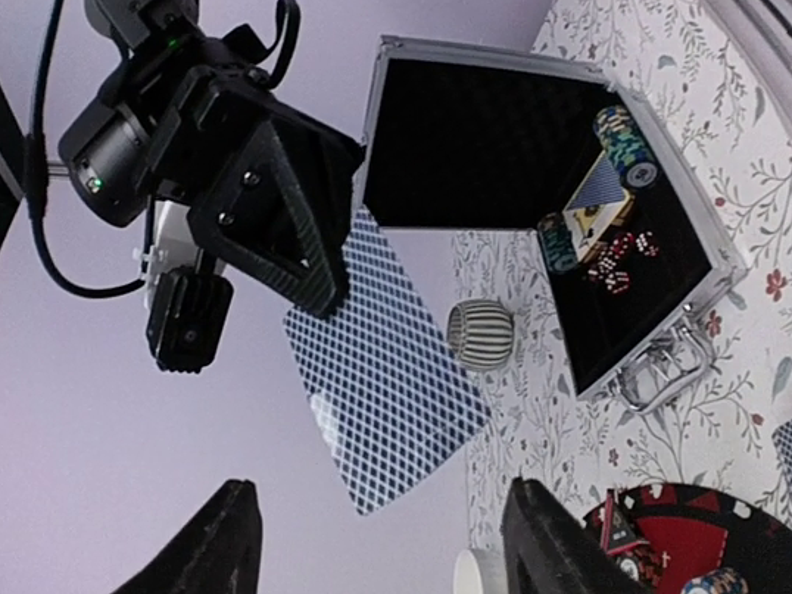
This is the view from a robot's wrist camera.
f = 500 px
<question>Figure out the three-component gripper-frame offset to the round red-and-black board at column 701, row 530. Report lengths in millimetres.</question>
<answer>right: 224 mm, down: 205 mm, forward: 94 mm</answer>
